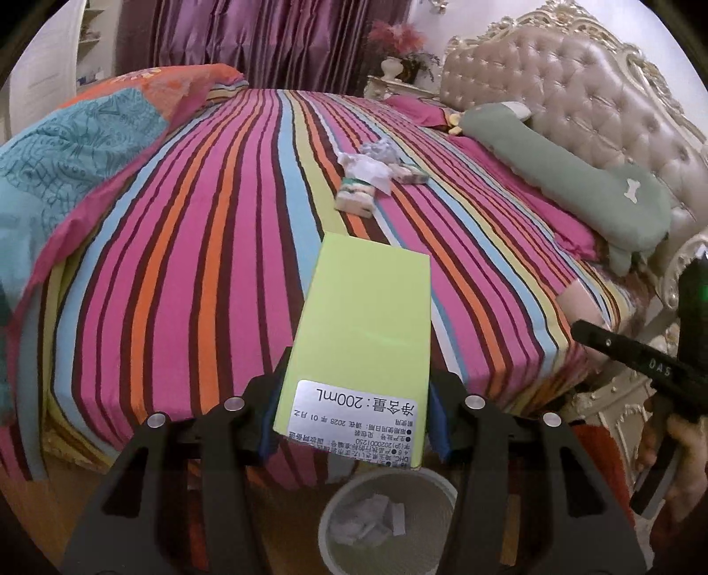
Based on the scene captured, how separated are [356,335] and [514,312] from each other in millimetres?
291

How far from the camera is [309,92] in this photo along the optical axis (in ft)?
4.097

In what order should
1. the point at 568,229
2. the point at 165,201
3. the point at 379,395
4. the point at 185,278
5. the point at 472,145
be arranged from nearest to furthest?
the point at 379,395 < the point at 185,278 < the point at 165,201 < the point at 568,229 < the point at 472,145

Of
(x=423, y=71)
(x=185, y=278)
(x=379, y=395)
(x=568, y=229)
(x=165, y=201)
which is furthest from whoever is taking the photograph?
(x=423, y=71)

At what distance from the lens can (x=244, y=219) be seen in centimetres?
30.9

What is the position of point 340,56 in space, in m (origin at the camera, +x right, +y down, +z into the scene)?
(-0.124, -2.373, 2.040)

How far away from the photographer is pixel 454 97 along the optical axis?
131.5cm

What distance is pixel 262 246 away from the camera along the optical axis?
283 mm

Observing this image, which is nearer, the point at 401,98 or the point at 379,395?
the point at 379,395

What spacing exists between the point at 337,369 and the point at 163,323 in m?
0.197

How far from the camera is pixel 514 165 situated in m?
0.646

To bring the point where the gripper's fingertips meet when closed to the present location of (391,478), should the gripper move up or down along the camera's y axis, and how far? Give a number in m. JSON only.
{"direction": "down", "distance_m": 0.322}

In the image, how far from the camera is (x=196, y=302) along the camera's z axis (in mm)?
219

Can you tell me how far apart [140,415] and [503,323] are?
1.239 feet

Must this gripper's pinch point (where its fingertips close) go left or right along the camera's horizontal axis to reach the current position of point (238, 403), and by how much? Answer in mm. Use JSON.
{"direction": "left", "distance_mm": 35}

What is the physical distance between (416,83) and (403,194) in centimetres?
227.4

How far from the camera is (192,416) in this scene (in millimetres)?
163

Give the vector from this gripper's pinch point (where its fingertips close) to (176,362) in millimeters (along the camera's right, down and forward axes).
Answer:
(-143, 27, 51)

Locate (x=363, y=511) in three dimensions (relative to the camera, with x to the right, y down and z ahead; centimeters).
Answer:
(2.5, 52.4, 47.7)

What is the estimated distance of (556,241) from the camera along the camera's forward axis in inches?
19.50

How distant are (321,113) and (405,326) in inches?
37.49

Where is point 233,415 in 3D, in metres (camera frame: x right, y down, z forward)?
(-0.035, 0.038, 0.069)

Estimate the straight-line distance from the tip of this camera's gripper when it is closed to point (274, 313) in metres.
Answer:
0.123

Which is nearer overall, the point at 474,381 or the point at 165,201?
the point at 474,381

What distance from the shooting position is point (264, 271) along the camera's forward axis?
26.0 centimetres

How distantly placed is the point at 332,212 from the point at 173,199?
23.5 centimetres

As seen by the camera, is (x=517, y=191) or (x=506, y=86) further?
(x=506, y=86)
